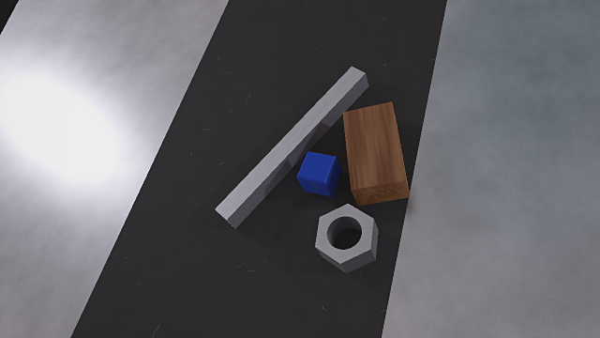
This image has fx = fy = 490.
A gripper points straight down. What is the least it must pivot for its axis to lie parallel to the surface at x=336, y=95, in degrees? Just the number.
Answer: 89
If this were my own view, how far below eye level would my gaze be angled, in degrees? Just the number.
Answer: 54
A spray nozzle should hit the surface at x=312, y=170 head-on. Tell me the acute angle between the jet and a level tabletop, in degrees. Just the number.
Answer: 90
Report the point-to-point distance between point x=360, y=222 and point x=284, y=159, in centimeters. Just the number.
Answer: 8.6
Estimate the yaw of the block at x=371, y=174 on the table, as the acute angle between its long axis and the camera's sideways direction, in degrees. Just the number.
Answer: 88
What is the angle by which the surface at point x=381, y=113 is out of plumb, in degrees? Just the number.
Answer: 90
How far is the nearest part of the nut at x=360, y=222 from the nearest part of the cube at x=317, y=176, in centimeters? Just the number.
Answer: 2.2
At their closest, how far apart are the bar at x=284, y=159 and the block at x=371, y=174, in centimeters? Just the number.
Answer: 1.6
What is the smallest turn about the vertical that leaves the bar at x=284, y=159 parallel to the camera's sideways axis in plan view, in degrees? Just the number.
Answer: 46
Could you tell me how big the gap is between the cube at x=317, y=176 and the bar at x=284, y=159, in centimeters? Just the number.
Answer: 1.5
